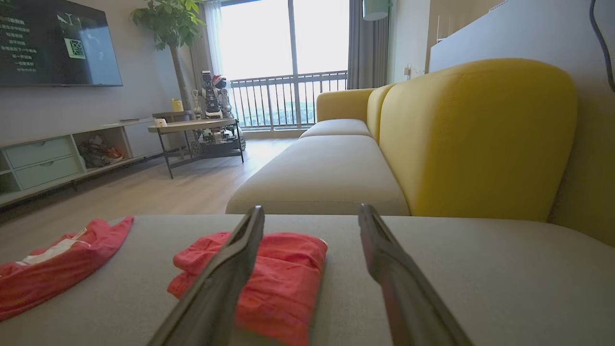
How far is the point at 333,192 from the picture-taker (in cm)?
70.4

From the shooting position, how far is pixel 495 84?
0.49m

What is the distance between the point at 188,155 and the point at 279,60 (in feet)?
7.18

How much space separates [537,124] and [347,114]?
249.3 centimetres

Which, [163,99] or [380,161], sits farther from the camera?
[163,99]

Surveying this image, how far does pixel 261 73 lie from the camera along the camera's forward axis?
401.0 cm

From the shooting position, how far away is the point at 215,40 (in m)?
3.70

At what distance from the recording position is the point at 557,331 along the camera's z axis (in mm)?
226

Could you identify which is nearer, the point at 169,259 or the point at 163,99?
the point at 169,259

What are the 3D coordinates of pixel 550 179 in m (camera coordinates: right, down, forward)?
(0.551, -0.029, 0.521)

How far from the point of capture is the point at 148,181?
218.9 cm

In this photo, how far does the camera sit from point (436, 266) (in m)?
0.33

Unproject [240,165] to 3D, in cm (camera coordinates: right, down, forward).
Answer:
(-73.1, -29.6, 254.5)

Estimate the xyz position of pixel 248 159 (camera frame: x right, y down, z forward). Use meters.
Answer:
(-0.692, -0.380, 2.738)

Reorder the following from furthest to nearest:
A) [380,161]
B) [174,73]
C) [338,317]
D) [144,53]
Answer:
[174,73], [144,53], [380,161], [338,317]

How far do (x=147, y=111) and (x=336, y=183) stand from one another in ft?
10.78

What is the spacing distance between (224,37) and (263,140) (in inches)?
70.61

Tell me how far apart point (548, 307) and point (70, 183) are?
10.278 feet

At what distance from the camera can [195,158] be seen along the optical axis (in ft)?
8.64

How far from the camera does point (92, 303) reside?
304 millimetres

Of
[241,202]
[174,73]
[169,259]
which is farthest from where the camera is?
[174,73]

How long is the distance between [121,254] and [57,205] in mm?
2097

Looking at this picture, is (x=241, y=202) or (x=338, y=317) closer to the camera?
(x=338, y=317)
